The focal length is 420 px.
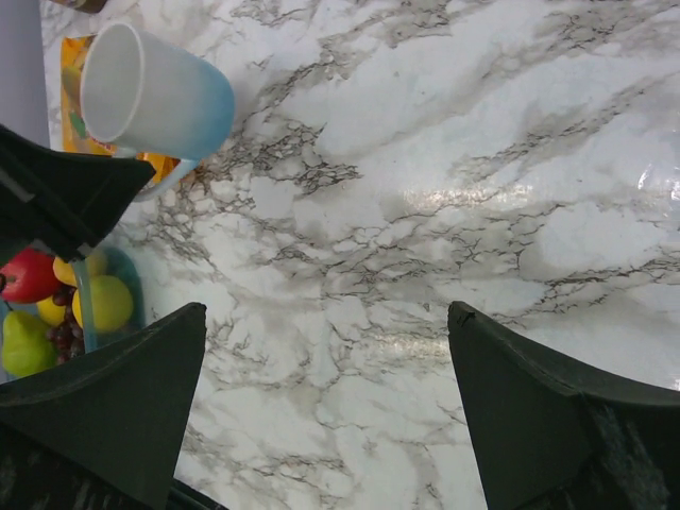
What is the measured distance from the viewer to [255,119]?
1.313 feet

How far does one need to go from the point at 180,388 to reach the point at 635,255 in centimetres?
25.9

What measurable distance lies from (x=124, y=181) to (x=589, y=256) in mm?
328

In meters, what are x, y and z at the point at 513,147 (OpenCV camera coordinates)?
(0.115, -0.074, 0.279)

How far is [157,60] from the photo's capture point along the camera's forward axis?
11.51 inches

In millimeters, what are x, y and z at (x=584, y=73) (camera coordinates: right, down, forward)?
(148, -112, 253)

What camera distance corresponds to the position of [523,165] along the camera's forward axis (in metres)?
0.277

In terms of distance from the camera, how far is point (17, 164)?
23.8 cm

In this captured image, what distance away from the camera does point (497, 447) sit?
0.331ft

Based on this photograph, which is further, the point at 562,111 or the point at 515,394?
the point at 562,111

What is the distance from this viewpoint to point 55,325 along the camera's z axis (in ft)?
1.865

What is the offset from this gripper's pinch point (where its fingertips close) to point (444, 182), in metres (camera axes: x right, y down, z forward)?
(0.081, -0.075, 0.157)

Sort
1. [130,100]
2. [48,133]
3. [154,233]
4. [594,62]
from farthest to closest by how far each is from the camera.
[48,133] > [154,233] > [130,100] > [594,62]

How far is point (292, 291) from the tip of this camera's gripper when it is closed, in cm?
25.1

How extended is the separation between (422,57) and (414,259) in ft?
0.494

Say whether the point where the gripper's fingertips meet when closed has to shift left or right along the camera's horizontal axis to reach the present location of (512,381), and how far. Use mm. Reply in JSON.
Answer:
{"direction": "right", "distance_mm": 44}

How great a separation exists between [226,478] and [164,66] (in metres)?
0.432

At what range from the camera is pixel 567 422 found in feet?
0.226

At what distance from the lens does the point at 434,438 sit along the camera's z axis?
0.330 meters

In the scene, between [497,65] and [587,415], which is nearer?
[587,415]

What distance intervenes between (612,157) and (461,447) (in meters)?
0.230

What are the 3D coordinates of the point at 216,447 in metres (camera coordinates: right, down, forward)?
(-0.147, 0.222, 0.482)

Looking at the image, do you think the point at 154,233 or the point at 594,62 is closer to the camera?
the point at 594,62

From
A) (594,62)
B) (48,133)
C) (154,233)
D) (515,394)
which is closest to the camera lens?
(515,394)

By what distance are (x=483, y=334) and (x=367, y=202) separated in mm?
244

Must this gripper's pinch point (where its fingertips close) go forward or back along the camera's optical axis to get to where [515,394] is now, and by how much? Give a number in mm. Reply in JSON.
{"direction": "back", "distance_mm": 59}

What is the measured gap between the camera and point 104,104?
33.6 centimetres
